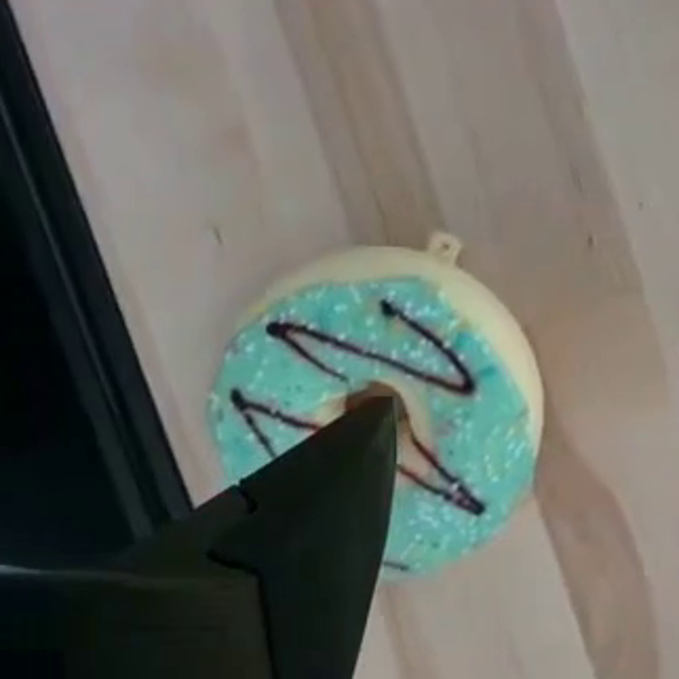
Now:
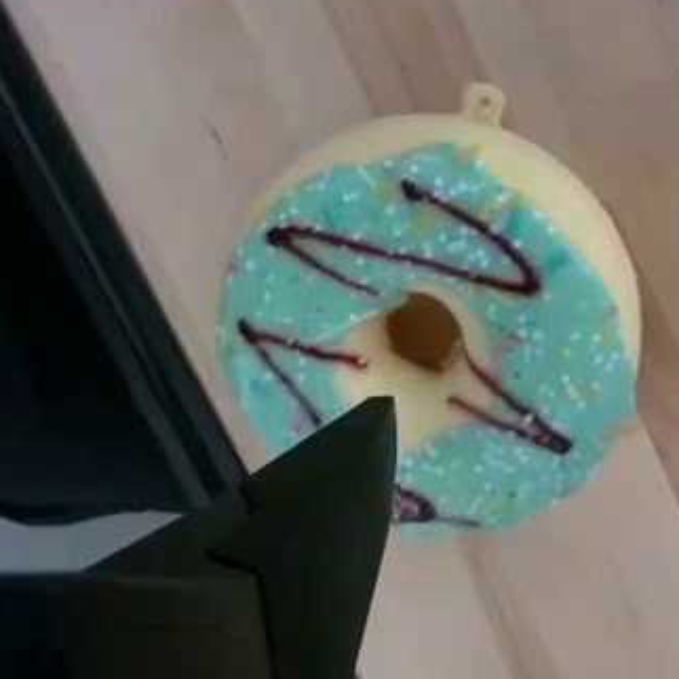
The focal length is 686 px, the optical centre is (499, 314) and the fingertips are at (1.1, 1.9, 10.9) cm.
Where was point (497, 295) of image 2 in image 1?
[442, 392]
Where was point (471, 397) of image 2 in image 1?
[413, 466]
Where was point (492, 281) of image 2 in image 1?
[439, 381]
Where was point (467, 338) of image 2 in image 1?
[413, 421]
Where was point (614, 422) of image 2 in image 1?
[517, 494]
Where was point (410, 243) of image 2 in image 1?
[381, 347]
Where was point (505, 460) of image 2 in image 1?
[433, 517]
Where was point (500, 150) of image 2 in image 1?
[456, 286]
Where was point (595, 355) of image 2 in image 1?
[509, 443]
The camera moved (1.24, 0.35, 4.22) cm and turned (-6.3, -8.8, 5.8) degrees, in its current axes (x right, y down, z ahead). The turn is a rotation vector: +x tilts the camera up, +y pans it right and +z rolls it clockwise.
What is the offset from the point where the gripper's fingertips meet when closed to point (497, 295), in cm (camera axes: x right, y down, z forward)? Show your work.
Match in image 1: (442, 392)
Lens distortion: small
With the camera's turn undone = (442, 392) rotated by (6.3, 8.8, -5.8) degrees = (552, 316)
Shift in x = 552 - 497 = 55 px
Pixels from centre = 552 - 499 = 53 px
Depth = (focal length * move right - pixels from centre * move ahead) / shift = (686 * 1.24 - 53 * 4.22) / 55 = (850.64 - 223.66) / 55 = 626.98 / 55 = 11.4 cm
Right of the camera = (x - centre x) * depth / focal length = (497 - 499) * 11.4 / 686 = 0.0 cm
Down from the camera = (y - centre y) * depth / focal length = (295 - 314) * 11.4 / 686 = -0.3 cm
Offset = (right, down, depth) - fingertips = (0.0, -0.3, 11.4) - (1.1, 1.9, 10.9) = (-1.1, -2.2, 0.5) cm
Between the fingers? no
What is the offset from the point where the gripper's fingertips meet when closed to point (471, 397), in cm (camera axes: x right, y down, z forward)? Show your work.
Match in image 1: (413, 466)
Lens distortion: small
With the camera's turn undone = (413, 466) rotated by (6.3, 8.8, -5.8) degrees = (531, 390)
Shift in x = 531 - 471 = 60 px
Pixels from centre = 531 - 499 = 32 px
Depth = (focal length * move right - pixels from centre * move ahead) / shift = (686 * 1.24 - 32 * 4.22) / 60 = (850.64 - 135.04) / 60 = 715.6 / 60 = 11.9 cm
Right of the camera = (x - centre x) * depth / focal length = (471 - 499) * 11.9 / 686 = -0.5 cm
Down from the camera = (y - centre y) * depth / focal length = (397 - 314) * 11.9 / 686 = 1.4 cm
Offset = (right, down, depth) - fingertips = (-0.5, 1.4, 11.9) - (1.1, 1.9, 10.9) = (-1.6, -0.5, 1.0) cm
Between the fingers? maybe
